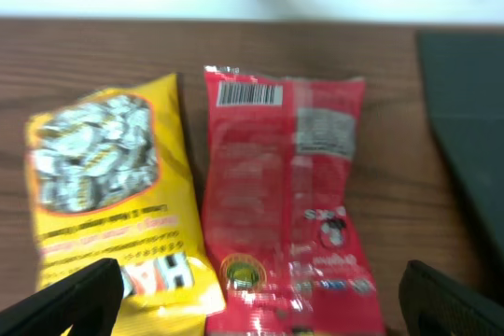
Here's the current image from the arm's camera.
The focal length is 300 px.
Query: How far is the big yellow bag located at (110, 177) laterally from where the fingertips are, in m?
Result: 0.091 m to the left.
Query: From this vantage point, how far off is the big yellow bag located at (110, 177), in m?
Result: 0.186 m.
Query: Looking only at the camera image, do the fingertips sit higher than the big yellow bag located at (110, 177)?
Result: No.
